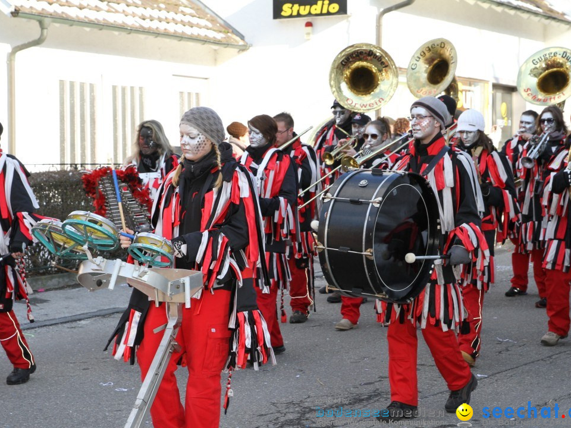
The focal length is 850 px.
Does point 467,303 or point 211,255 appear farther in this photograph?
point 467,303

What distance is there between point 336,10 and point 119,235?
10.2 metres

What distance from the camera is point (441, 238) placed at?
16.0 feet

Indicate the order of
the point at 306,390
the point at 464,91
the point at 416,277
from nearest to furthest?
the point at 416,277
the point at 306,390
the point at 464,91

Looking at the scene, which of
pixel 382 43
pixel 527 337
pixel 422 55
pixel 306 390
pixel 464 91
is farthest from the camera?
pixel 464 91

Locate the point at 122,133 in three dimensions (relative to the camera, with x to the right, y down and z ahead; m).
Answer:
(-2.41, -1.19, 12.57)

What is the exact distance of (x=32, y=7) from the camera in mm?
10572

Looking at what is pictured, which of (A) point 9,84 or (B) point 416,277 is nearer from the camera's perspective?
(B) point 416,277

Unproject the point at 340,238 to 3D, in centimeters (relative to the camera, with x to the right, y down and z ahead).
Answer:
(29, 13, 454)

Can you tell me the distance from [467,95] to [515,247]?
8.15m

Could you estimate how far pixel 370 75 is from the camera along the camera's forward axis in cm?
1004

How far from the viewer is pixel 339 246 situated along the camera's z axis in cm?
453

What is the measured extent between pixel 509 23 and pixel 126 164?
1229cm

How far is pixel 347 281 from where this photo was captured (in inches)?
181

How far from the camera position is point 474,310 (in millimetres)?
6208

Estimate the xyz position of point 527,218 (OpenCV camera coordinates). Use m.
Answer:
(2.41, 0.04, 8.51)

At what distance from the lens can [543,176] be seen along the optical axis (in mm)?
8256

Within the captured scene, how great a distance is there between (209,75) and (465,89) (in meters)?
5.33

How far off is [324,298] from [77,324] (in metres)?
2.67

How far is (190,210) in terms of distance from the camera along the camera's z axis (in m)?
4.09

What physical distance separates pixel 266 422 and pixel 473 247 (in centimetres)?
156

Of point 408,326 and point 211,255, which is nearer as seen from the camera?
point 211,255

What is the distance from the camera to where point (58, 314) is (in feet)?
26.4
